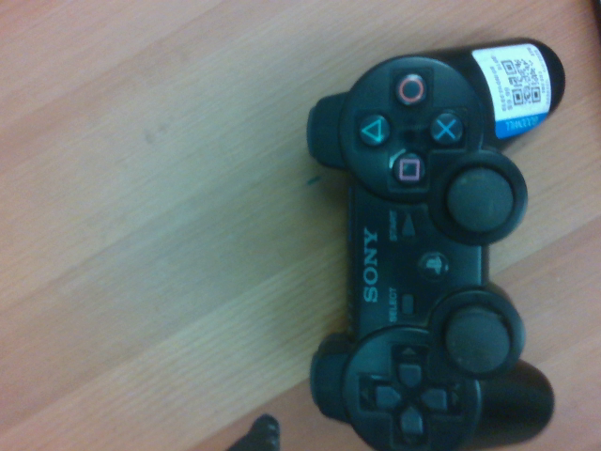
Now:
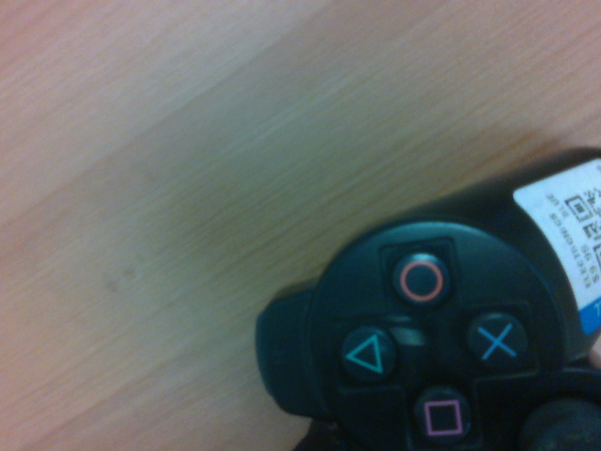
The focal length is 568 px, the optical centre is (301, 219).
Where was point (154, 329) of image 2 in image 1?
[177, 173]
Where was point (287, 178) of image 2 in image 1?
[278, 65]
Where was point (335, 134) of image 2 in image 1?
[312, 36]
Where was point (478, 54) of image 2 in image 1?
out of view
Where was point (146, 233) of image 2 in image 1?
[177, 100]
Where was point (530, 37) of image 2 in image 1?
out of view
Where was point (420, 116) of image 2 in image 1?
[370, 27]
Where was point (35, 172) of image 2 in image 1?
[104, 49]
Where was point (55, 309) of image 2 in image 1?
[107, 153]
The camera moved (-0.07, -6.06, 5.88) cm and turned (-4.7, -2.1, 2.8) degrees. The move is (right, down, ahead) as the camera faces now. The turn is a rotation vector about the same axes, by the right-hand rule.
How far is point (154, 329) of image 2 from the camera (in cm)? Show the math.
In image 1: (177, 173)
Lens distortion: small
With the camera's turn undone = (177, 173) rotated by (4.7, 2.1, -2.8) degrees = (194, 132)
Disparity in y = 132 − 329 = -197 px
Pixels from centre = 132 − 219 = -87 px
Depth = (focal length × move down − pixels from centre × move ahead) / disparity = (568 × (-6.06) − (-87) × 5.88) / (-197) = (-3442.08 − (-511.56)) / (-197) = -2930.52 / (-197) = 14.9 cm
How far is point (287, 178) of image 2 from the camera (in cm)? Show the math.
In image 1: (278, 65)
Lens distortion: small
With the camera's turn undone = (278, 65) rotated by (4.7, 2.1, -2.8) degrees = (290, 15)
Disparity in y = 15 − 178 = -163 px
Pixels from centre = 15 − 219 = -204 px
Depth = (focal length × move down − pixels from centre × move ahead) / disparity = (568 × (-6.06) − (-204) × 5.88) / (-163) = (-3442.08 − (-1199.52)) / (-163) = -2242.56 / (-163) = 13.8 cm
